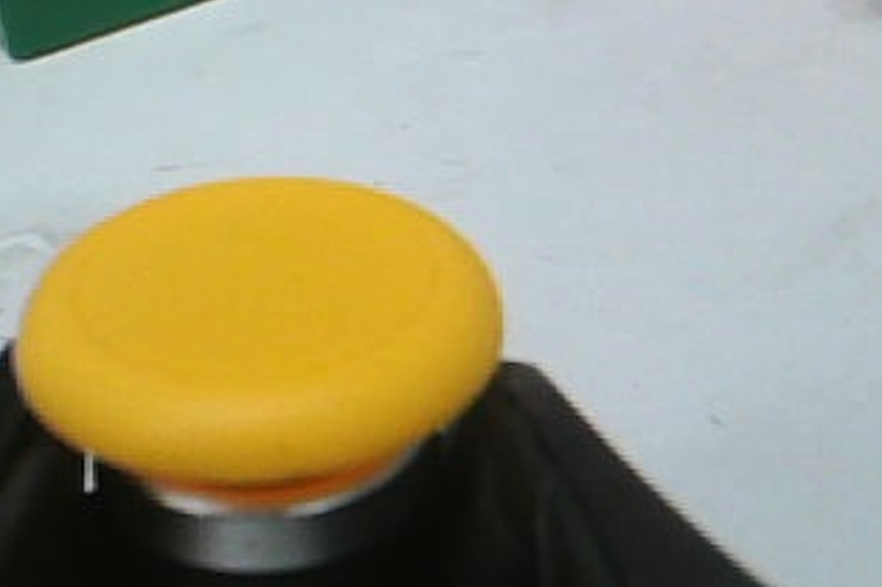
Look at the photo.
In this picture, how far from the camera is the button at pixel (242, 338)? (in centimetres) 10.1
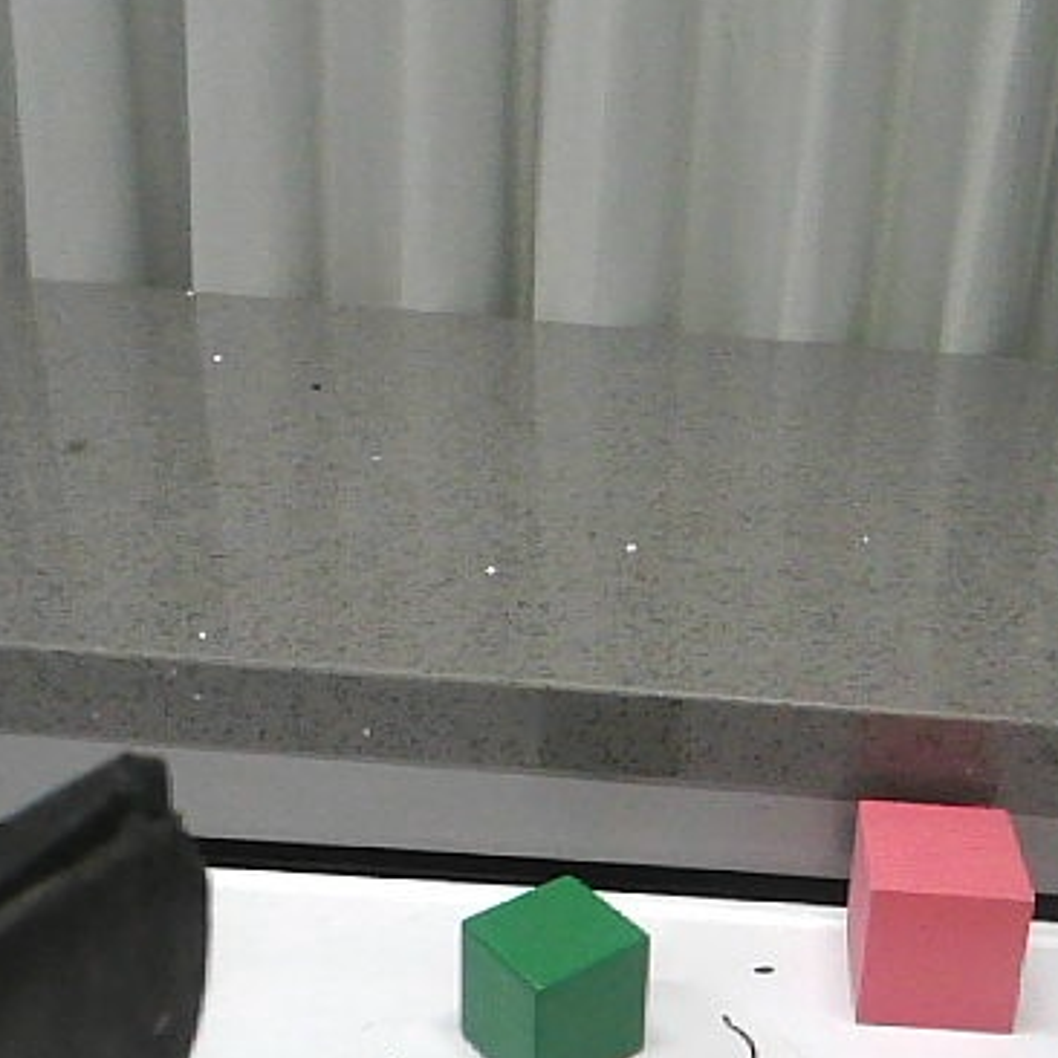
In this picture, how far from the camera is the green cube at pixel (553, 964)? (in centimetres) 47.4
